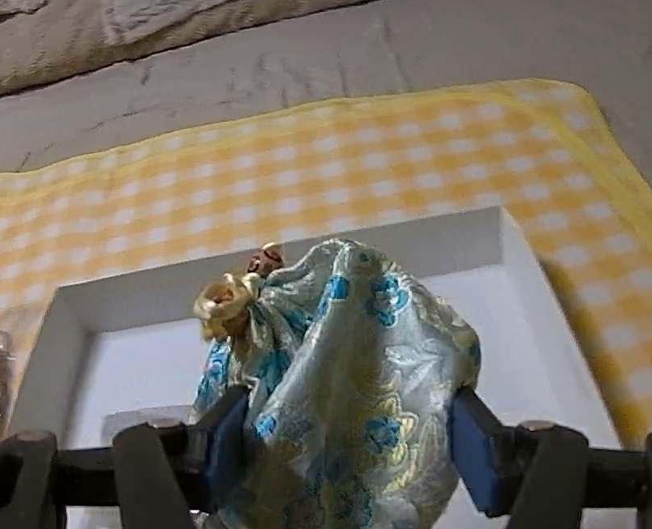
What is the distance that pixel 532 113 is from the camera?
0.532 m

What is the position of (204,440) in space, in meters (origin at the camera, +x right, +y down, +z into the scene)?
(-0.022, 0.032, 0.104)

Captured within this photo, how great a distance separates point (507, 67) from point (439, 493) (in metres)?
0.589

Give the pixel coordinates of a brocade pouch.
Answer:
(343,401)

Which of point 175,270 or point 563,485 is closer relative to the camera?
point 563,485

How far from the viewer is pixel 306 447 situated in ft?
0.393

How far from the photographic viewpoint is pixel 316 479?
0.120 metres

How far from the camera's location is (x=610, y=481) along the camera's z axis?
8.2 cm

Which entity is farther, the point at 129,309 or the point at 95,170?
the point at 95,170

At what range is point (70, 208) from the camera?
568mm

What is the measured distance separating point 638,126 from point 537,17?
0.282 m

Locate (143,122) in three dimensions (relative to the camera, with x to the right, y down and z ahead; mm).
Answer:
(-214, -165, 673)

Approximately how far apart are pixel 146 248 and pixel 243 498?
1.358ft

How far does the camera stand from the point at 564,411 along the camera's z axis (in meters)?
0.312

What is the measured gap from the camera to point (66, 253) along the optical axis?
1.707 feet

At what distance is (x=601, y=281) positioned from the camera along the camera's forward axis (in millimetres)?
382

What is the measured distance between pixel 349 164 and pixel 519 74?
0.753 feet

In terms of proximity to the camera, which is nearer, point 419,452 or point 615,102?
point 419,452
